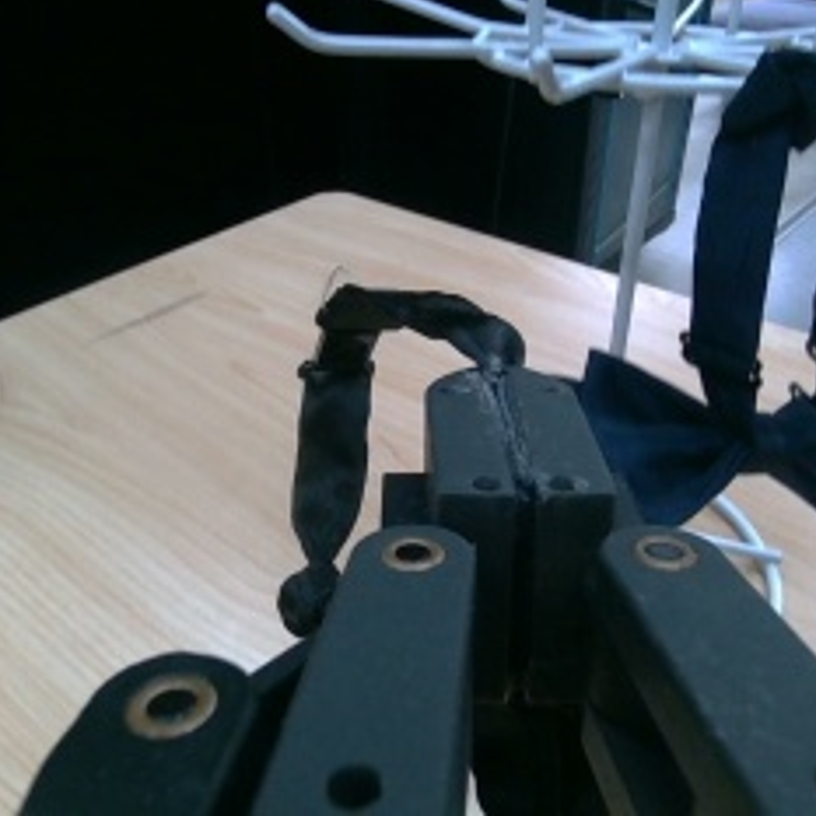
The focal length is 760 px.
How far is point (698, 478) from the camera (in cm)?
19.4
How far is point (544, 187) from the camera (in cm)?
150.4
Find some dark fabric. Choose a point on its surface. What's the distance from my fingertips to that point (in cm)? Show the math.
Where the fingertips would meet: pixel (492, 439), depth ≈ 11.2 cm
Dark fabric: pixel (677, 443), depth ≈ 19.5 cm
Ahead = object depth - fingertip depth = 19.5 - 11.2 = 8.3 cm
Right of the fingertips ≈ 5.4 cm
Down from the fingertips ≈ 0.6 cm
Total distance = √(ahead² + right² + down²) = √(8.3² + 5.4² + 0.6²) = 9.9 cm
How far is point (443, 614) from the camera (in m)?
0.063
